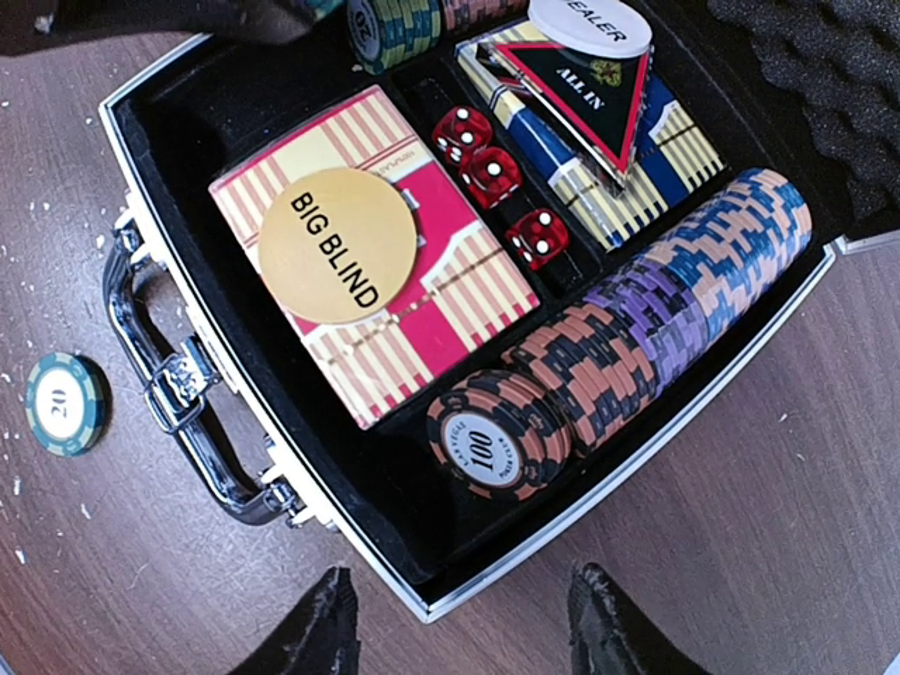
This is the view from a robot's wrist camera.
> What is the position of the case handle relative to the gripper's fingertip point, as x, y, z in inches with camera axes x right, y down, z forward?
(-3.4, -1.6, 1.4)
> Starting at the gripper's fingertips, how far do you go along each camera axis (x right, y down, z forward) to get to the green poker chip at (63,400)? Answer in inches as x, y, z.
(-5.9, -1.2, 1.8)
